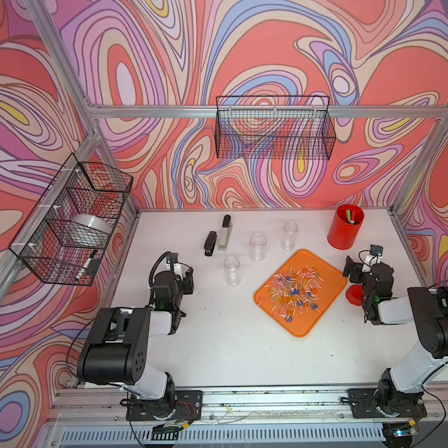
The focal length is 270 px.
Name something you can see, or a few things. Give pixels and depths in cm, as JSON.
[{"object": "white roll in basket", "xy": [82, 229], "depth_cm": 71.1}]
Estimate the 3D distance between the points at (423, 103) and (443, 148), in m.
0.175
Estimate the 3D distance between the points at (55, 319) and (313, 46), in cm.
108.2
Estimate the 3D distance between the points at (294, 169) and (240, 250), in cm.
39.5
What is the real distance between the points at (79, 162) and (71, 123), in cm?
13.4
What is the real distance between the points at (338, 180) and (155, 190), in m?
0.783
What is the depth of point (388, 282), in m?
0.738
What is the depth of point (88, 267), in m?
0.730
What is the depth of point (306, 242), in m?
1.105
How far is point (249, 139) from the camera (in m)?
1.027
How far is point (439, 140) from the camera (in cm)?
97.6
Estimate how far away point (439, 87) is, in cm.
86.4
